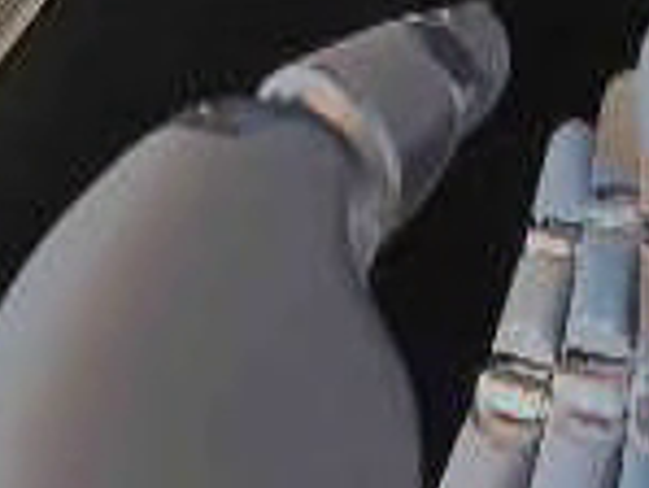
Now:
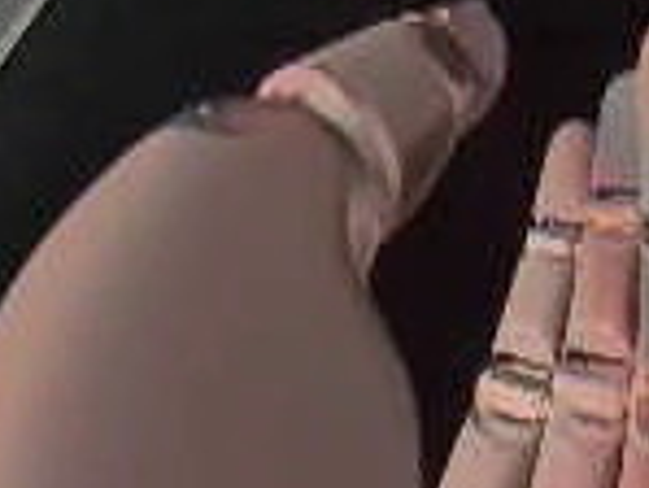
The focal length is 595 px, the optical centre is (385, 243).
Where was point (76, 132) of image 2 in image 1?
[76, 130]
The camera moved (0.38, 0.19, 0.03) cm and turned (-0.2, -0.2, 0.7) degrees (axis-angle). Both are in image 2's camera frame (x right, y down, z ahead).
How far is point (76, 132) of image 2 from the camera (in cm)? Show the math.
Same point in image 1: (76, 130)
Lens distortion: too large to triangulate
Depth by eye ≈ 116.3 cm
